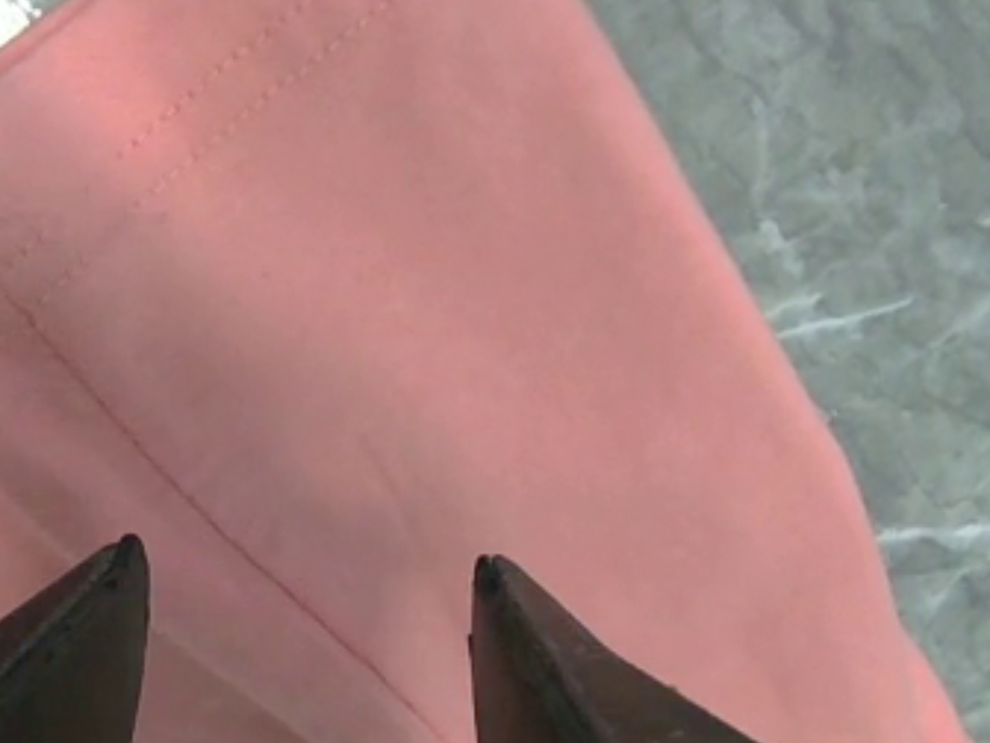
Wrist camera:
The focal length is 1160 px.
Question: Along the gripper's forward direction, how far do the fingertips have left to the pink fabric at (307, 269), in centimeters? No need to be exact.
Answer: approx. 5 cm

